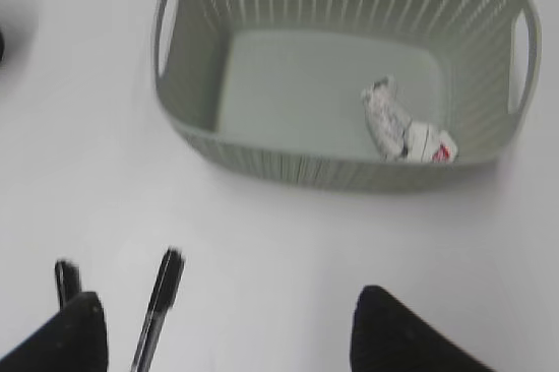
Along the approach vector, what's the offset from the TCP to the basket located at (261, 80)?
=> 27.6 centimeters
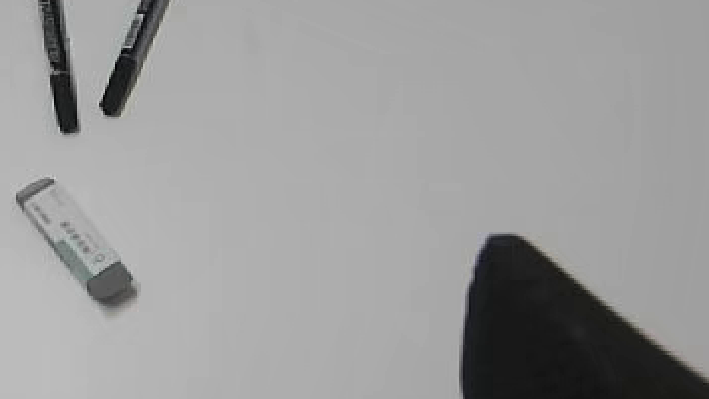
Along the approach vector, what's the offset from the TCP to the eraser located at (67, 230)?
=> 21.9 centimeters
